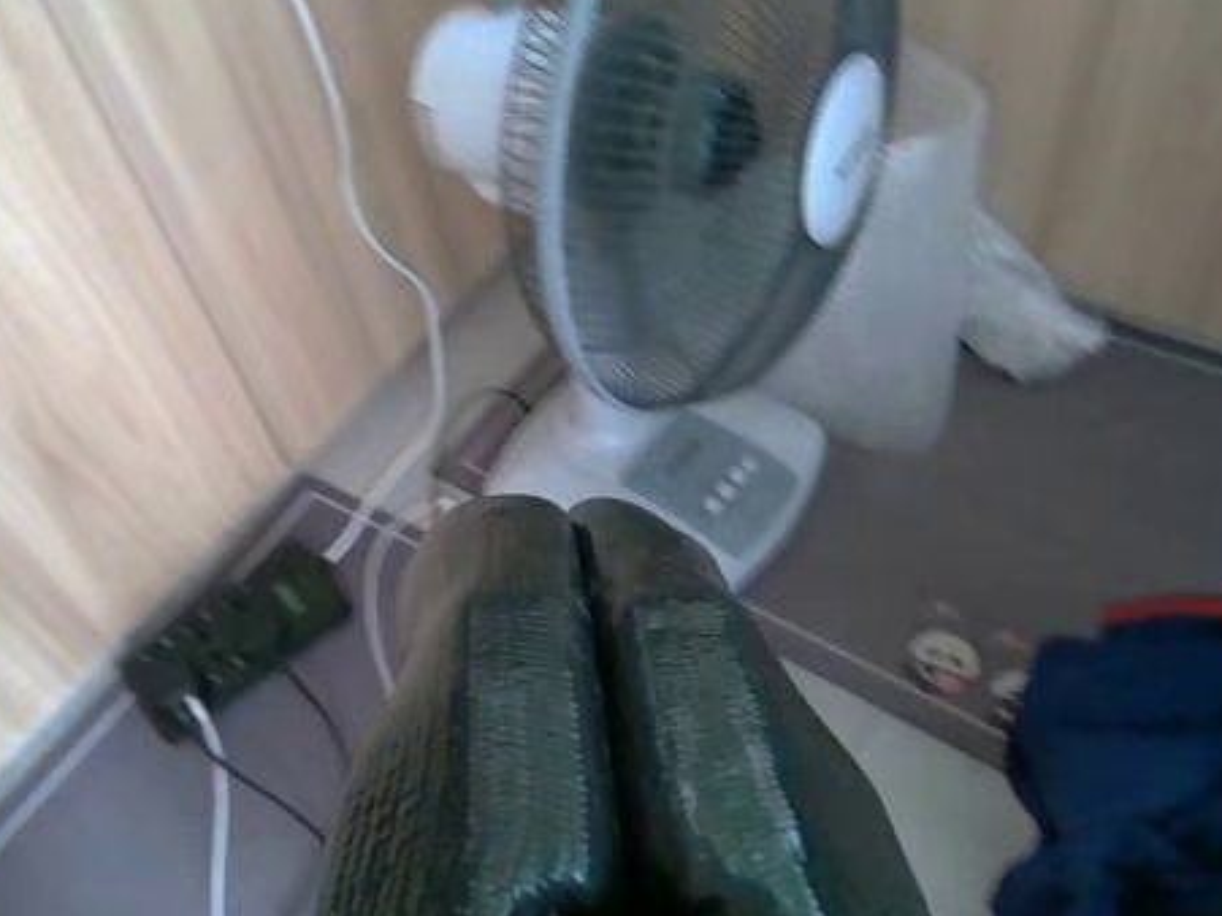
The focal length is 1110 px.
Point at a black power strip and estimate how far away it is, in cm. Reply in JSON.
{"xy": [245, 630], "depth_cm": 94.0}
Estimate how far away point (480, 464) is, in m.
1.040
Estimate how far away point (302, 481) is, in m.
1.070
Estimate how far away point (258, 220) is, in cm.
90.1
